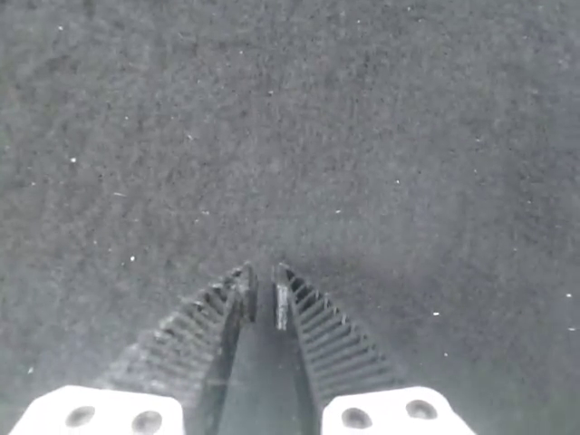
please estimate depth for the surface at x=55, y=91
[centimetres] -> 13.6 centimetres
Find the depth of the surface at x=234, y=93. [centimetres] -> 14.0 centimetres
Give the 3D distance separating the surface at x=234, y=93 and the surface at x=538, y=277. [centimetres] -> 12.4 centimetres
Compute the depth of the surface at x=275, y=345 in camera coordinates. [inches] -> 5.3 inches
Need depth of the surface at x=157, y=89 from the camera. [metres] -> 0.139 metres
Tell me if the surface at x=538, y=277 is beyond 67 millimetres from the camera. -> yes
